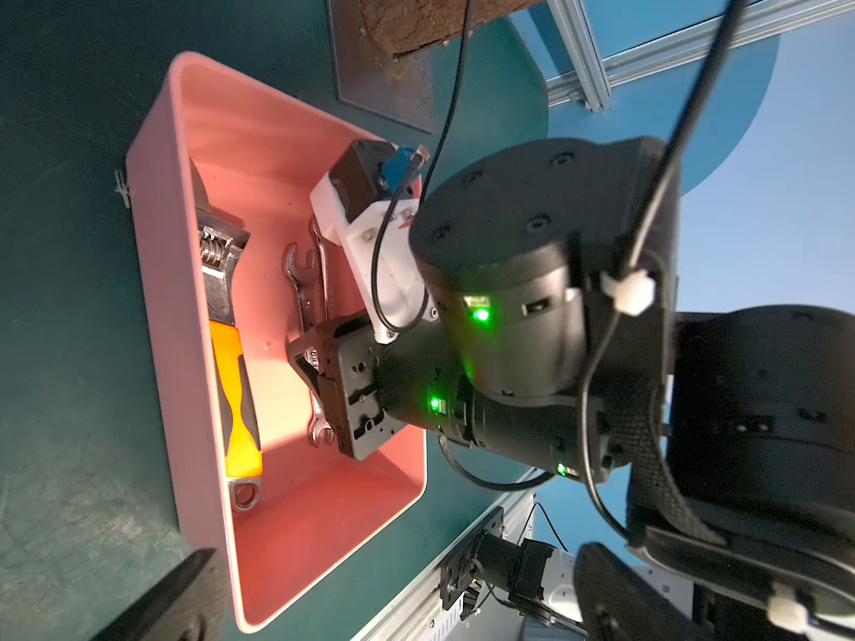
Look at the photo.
### the salmon-pink storage box located at (x=261, y=143) relative to the jaws, all three axes please
Answer in millimeters. Just the number. Count right and down and forward as positive.
[-78, -86, 156]

